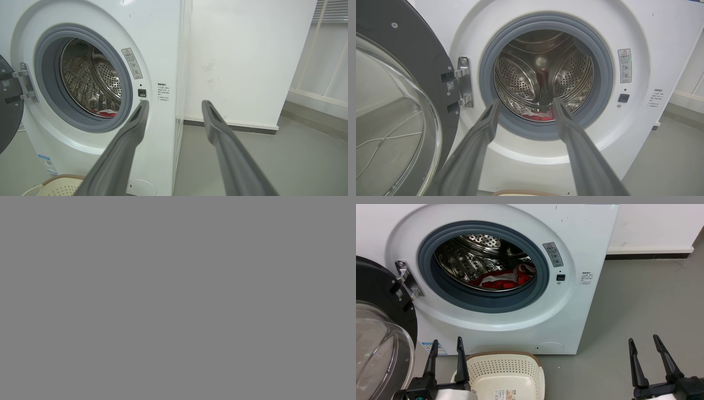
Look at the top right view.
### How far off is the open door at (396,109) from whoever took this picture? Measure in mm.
Its depth is about 202 mm.

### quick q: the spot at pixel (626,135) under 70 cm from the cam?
Yes.

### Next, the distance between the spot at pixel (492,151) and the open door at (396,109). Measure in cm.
Looks like 29.3 cm.

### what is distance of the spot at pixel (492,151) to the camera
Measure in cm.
The spot at pixel (492,151) sits about 43.0 cm away.

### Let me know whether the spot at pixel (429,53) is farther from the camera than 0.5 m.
No.

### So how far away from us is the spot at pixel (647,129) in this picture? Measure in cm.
About 35.1 cm from the camera.

